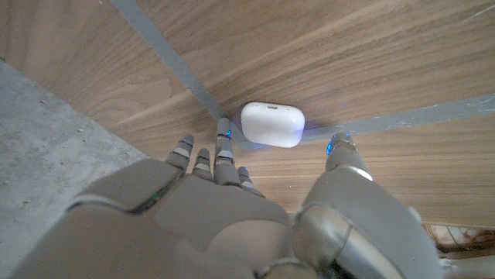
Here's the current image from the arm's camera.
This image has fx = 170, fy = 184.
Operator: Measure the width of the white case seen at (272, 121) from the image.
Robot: Approximately 38 mm
